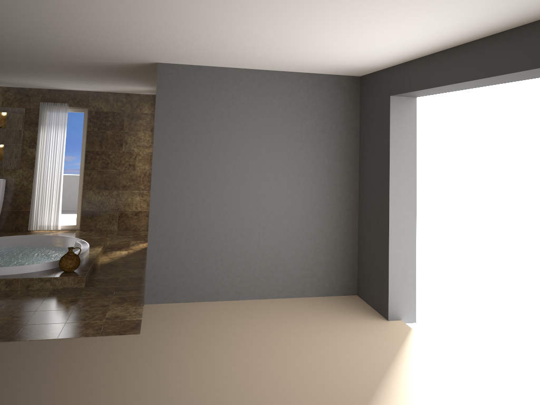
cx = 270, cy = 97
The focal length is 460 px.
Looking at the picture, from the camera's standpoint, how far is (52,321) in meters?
4.15

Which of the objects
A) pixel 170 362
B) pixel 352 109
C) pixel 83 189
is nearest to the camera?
pixel 170 362

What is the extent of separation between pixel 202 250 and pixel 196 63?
6.51 feet

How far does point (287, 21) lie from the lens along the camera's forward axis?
3040 millimetres

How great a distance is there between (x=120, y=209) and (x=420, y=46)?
6.52m

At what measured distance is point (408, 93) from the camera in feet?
14.4

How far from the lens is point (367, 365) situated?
3523mm

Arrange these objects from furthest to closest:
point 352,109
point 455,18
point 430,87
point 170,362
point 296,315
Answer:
point 352,109, point 296,315, point 430,87, point 170,362, point 455,18

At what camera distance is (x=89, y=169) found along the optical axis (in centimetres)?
821

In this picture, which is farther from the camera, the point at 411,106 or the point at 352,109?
the point at 352,109

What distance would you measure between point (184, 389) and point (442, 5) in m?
3.00

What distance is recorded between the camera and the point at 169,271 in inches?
186

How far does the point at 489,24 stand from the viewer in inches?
116

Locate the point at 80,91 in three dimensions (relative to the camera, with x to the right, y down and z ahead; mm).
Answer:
(-3448, -112, 8288)

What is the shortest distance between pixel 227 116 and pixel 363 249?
2.11 m

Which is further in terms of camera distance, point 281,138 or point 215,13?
point 281,138

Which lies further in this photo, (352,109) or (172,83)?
(352,109)

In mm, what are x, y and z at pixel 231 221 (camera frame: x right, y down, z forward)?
(-412, 1332, 4915)

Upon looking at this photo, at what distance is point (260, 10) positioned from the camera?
2.80 meters

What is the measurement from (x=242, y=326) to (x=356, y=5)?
3.16 m

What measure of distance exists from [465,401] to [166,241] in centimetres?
298

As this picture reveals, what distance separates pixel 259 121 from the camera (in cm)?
508

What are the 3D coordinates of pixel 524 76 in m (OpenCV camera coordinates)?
(1.74, -0.15, 3.11)
